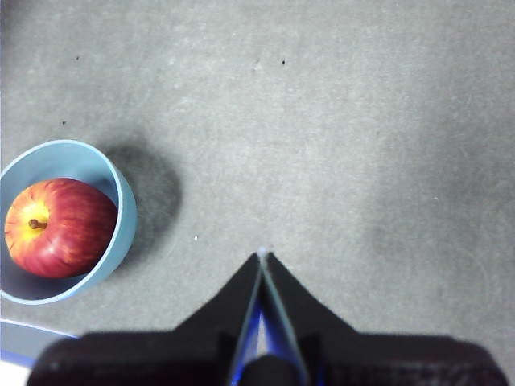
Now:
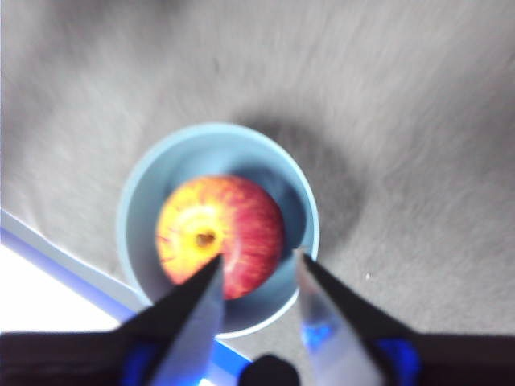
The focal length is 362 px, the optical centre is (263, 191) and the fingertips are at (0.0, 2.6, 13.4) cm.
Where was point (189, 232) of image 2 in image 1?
[24, 221]
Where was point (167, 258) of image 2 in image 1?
[10, 246]
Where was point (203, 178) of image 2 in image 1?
[38, 185]
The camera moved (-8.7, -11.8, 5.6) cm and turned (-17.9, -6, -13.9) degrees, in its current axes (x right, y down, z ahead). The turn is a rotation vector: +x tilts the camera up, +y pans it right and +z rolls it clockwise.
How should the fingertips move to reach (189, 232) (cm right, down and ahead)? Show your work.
Same point in image 1: (24, 221)
Lens distortion: small
With the camera's turn undone = (24, 221) rotated by (17.9, 6, 13.9) degrees = (79, 55)
Disparity in y = 55 − 232 = -177 px
Pixels from centre = 55 − 191 = -136 px
Depth = (focal length × move down − pixels from centre × move ahead) / disparity = (362 × (-11.8) − (-136) × 5.6) / (-177) = (-4271.6 − (-761.6)) / (-177) = -3510 / (-177) = 19.8 cm
Right of the camera = (x − centre x) × depth / focal length = (189 − 263) × 19.8 / 362 = -4.0 cm
Down from the camera = (y − centre y) × depth / focal length = (232 − 191) × 19.8 / 362 = 2.2 cm
Offset = (right, down, depth) − fingertips = (-4.0, 2.2, 19.8) − (0.0, 2.6, 13.4) = (-4.0, -0.4, 6.4) cm
If I closed now, would that point be between the fingertips? no
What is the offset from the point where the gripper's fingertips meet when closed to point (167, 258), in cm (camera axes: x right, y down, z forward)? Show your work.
Same point in image 1: (10, 246)
Lens distortion: small
With the camera's turn undone = (10, 246) rotated by (17.9, 6, 13.9) degrees = (65, 77)
Disparity in y = 77 − 258 = -181 px
Pixels from centre = 77 − 191 = -114 px
Depth = (focal length × move down − pixels from centre × move ahead) / disparity = (362 × (-11.8) − (-114) × 5.6) / (-181) = (-4271.6 − (-638.4)) / (-181) = -3633.2 / (-181) = 20.1 cm
Right of the camera = (x − centre x) × depth / focal length = (167 − 263) × 20.1 / 362 = -5.3 cm
Down from the camera = (y − centre y) × depth / focal length = (258 − 191) × 20.1 / 362 = 3.7 cm
Offset = (right, down, depth) − fingertips = (-5.3, 3.7, 20.1) − (0.0, 2.6, 13.4) = (-5.3, 1.1, 6.7) cm
If I closed now, would that point be between the fingertips? no
